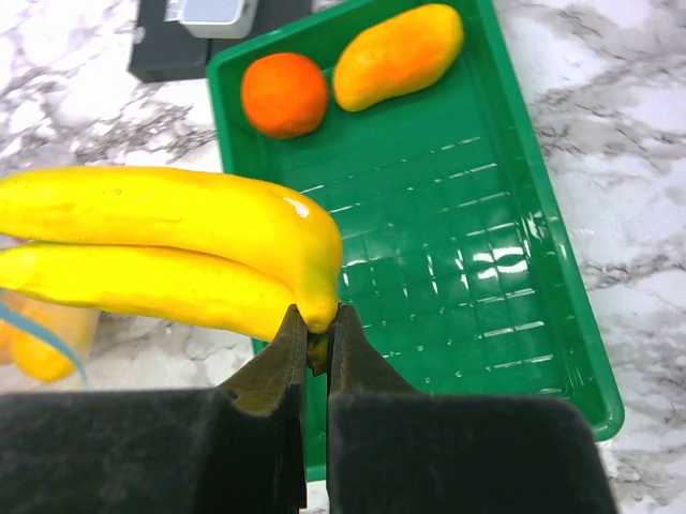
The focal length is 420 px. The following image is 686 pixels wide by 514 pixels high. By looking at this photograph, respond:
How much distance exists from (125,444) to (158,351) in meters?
0.445

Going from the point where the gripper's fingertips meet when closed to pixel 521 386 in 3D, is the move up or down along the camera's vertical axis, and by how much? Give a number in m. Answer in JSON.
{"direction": "down", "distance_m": 0.081}

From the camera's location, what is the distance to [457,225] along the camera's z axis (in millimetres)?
362

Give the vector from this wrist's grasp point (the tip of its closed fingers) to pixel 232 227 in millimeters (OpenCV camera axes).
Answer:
(-38, -32, 12)

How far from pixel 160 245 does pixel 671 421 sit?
1.196ft

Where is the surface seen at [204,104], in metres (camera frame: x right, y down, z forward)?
(-0.154, -0.169, 0.452)

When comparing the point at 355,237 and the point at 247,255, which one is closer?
the point at 247,255

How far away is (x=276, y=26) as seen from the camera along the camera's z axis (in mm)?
411

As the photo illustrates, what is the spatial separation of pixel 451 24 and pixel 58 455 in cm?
38.0

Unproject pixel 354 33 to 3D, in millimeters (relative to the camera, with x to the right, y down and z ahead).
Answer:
(7, -203, 373)

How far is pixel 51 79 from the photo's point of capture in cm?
52.1

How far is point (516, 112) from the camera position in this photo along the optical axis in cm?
30.1

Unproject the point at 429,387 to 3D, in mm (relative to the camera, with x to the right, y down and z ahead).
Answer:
(70, 107, 352)

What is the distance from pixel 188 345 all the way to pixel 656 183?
439mm

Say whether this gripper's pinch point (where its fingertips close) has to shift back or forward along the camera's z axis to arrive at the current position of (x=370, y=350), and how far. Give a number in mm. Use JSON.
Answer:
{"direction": "back", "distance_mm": 50}

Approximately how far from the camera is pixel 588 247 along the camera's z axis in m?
0.333

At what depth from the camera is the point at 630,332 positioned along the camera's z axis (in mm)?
319

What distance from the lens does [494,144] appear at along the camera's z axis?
0.361m

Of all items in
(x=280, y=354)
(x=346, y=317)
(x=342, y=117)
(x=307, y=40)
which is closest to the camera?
(x=280, y=354)

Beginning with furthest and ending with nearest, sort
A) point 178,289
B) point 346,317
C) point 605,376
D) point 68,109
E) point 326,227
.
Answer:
point 68,109, point 605,376, point 178,289, point 326,227, point 346,317

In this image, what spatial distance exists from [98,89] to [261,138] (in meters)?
0.240

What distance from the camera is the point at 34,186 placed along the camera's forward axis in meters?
0.165

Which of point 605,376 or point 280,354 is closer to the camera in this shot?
point 280,354

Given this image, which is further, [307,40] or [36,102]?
[36,102]

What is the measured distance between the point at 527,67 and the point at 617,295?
8.12 inches

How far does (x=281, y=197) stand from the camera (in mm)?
162

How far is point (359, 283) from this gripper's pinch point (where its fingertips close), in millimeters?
230
